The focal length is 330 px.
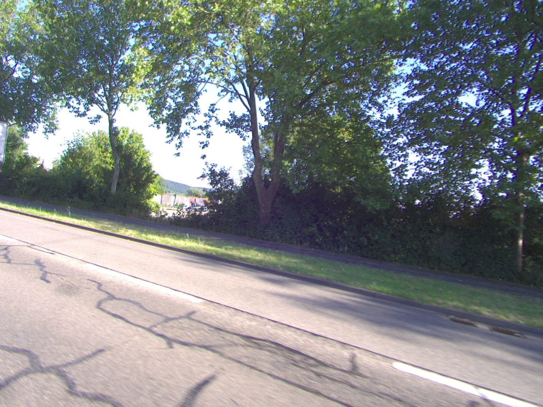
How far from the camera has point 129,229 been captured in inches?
555

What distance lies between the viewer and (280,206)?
18.2 meters

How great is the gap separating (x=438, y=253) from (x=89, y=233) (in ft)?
47.7

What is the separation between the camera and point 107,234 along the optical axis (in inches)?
472

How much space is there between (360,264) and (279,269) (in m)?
5.98

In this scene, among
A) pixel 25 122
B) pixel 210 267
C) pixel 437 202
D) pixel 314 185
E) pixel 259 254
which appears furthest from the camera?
pixel 25 122

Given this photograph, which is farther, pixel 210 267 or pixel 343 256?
pixel 343 256

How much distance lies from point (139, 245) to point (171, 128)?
6551mm

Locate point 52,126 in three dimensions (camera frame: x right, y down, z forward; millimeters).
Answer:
(-21635, -7303, 32067)

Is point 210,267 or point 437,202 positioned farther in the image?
point 437,202

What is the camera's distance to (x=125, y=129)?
5064cm

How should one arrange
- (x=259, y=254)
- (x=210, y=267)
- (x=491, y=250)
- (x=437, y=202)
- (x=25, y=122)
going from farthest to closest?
(x=25, y=122) → (x=437, y=202) → (x=491, y=250) → (x=259, y=254) → (x=210, y=267)

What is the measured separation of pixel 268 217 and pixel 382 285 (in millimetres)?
9934

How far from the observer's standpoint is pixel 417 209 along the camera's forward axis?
16.1 m

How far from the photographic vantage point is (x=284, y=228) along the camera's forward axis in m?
17.7

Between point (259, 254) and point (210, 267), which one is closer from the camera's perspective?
point (210, 267)

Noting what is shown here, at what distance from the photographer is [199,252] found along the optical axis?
33.8 feet

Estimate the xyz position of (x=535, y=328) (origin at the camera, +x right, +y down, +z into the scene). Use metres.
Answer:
(5.02, 2.30, 6.64)

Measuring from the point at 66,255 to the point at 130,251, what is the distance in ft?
6.25

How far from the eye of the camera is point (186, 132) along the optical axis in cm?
1807

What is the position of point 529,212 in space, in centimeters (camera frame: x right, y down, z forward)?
(1046, 38, 1429)

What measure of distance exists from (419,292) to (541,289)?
8.18 meters

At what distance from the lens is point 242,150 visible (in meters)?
52.5
